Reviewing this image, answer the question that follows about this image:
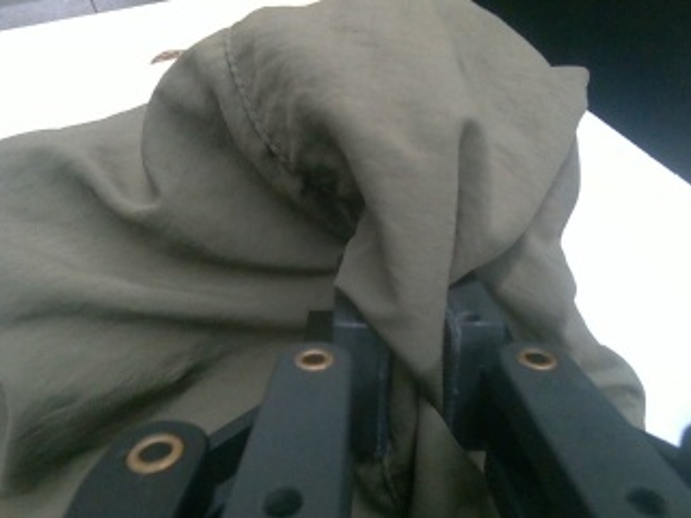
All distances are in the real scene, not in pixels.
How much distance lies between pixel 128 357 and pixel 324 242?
0.054 meters

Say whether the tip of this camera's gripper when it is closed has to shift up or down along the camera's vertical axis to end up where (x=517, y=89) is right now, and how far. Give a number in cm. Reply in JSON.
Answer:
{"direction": "up", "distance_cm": 4.6}

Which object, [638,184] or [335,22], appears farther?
[638,184]

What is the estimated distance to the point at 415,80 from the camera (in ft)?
0.298

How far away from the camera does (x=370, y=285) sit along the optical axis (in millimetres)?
85

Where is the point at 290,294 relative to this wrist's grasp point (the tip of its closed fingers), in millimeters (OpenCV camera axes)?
(-25, 2, 6)

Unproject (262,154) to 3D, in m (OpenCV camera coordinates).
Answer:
(-0.018, -0.022, 0.100)

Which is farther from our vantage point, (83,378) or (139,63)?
(139,63)

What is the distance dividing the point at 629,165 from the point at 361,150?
0.358 m

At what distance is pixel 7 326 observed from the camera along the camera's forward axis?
4.26 inches

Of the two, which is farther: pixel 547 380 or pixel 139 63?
pixel 139 63

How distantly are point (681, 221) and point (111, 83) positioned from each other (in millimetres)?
395

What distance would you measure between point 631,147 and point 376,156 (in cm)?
38.0

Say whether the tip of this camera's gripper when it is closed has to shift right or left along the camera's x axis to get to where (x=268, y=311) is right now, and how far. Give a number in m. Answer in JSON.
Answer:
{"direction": "left", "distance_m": 0.030}

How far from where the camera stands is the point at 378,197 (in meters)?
0.082

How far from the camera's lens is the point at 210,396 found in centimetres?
12.0

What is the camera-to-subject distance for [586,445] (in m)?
0.055

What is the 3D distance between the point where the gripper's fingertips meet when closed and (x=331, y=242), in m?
0.018

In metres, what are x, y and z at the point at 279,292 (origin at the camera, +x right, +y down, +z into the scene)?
(-0.017, 0.009, 0.120)

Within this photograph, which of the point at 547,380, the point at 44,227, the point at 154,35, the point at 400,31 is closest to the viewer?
the point at 547,380

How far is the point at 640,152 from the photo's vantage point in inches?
14.86

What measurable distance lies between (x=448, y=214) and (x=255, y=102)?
0.159 ft

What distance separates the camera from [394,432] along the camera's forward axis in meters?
0.086

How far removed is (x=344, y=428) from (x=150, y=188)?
0.306 ft

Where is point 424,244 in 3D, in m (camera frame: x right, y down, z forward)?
(0.014, -0.002, 0.082)

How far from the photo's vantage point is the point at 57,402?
0.101 m

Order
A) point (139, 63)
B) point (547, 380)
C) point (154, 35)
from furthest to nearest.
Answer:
point (154, 35) → point (139, 63) → point (547, 380)
